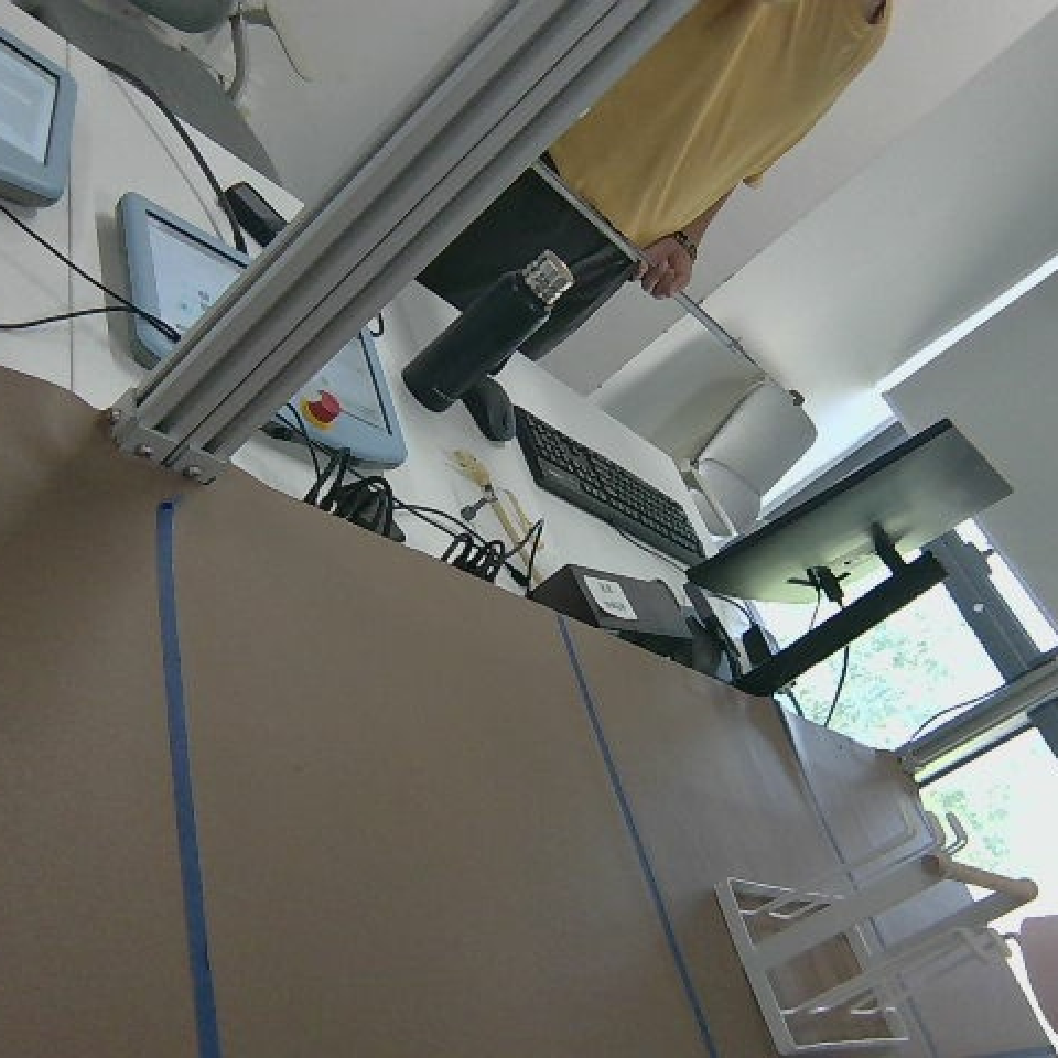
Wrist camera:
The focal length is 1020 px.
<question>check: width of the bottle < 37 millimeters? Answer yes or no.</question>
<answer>No.</answer>
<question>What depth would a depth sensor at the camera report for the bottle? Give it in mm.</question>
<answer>1149 millimeters.</answer>
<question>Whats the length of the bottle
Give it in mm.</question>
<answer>229 millimeters.</answer>
